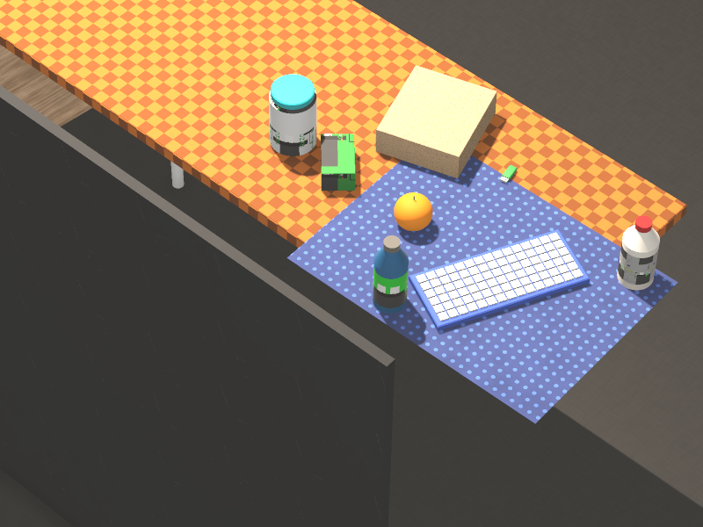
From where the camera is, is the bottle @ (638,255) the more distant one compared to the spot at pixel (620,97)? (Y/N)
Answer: N
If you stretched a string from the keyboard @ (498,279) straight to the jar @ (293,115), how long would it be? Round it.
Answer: around 0.5 meters
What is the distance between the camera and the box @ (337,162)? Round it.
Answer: around 4.3 meters
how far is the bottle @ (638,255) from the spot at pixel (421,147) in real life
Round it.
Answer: around 0.5 meters
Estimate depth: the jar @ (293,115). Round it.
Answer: around 4.3 meters
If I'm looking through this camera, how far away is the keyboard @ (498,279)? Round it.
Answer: around 4.2 meters
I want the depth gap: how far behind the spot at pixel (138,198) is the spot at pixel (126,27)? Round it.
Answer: around 0.8 meters
